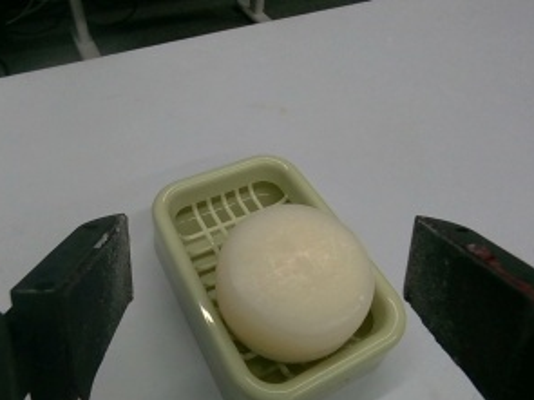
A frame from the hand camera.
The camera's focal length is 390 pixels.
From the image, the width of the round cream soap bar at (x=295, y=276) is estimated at 6.4 centimeters.
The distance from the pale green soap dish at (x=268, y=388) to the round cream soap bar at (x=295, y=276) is 4.4 centimeters.
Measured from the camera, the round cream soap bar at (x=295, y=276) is 15.6 centimeters away.
